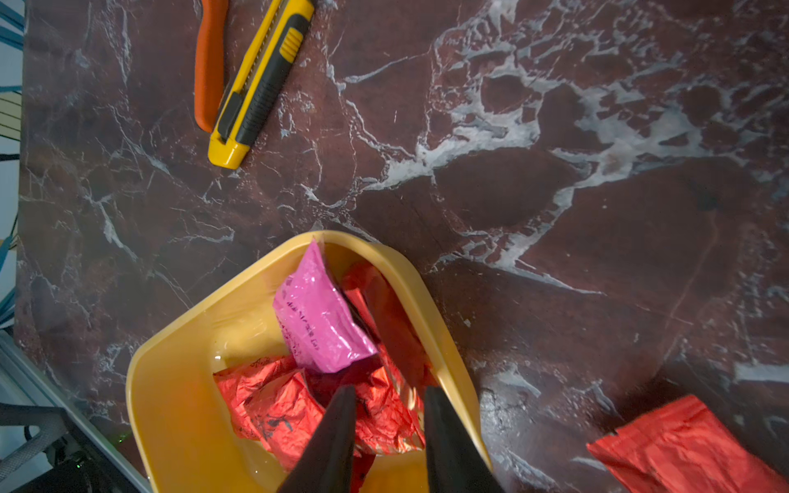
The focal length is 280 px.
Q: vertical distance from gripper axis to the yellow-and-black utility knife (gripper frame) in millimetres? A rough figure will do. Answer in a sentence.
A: The TCP, moving up or down in the tool frame to center on the yellow-and-black utility knife, needs to go 87 mm up.
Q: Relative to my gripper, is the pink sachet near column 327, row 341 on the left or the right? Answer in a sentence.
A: The pink sachet is positioned to the gripper's left.
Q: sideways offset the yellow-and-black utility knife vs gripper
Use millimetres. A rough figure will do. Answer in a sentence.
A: Seen from the wrist camera, the yellow-and-black utility knife is offset from the fingertips by 103 mm to the left.
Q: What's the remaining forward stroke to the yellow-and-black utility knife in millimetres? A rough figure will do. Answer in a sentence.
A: Looking down the gripper's axis, the fingertips are behind the yellow-and-black utility knife by 166 mm.
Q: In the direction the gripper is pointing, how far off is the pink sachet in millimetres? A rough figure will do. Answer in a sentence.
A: The approach-axis offset between the TCP and the pink sachet is 34 mm.
